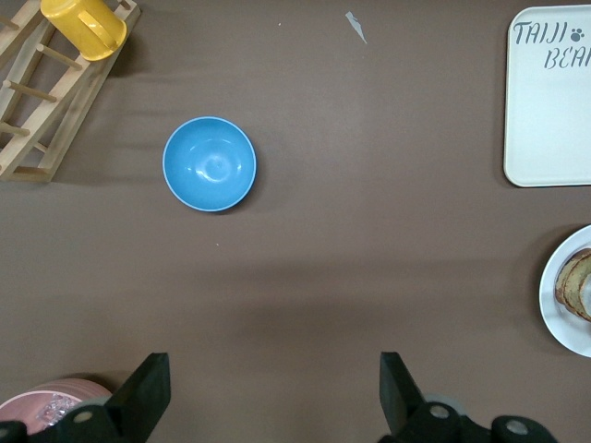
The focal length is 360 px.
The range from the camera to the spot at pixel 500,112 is 55.0cm.
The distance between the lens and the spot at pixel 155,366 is 13.6cm.
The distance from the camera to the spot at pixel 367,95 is 54.9cm.
